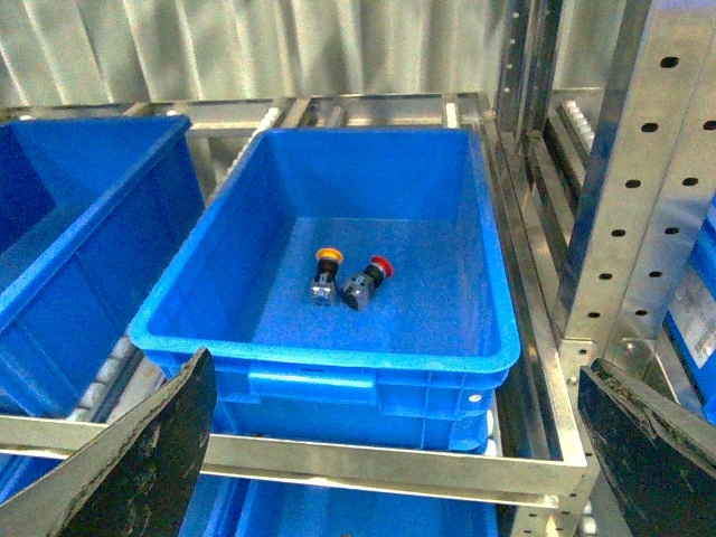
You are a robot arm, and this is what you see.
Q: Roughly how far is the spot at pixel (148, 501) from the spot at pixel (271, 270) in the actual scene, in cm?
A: About 60.3 centimetres.
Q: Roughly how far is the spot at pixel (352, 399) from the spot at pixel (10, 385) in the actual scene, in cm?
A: About 34.8 centimetres.
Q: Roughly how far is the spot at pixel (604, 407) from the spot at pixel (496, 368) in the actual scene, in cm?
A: About 24.7 centimetres.
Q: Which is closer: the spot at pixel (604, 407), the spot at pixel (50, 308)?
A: The spot at pixel (604, 407).
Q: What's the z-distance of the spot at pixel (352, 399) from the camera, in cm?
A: About 35.8 centimetres.
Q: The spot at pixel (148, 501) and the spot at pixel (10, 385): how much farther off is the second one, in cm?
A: About 36.1 centimetres.
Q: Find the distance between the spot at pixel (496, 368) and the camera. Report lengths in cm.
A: About 32.7 centimetres.
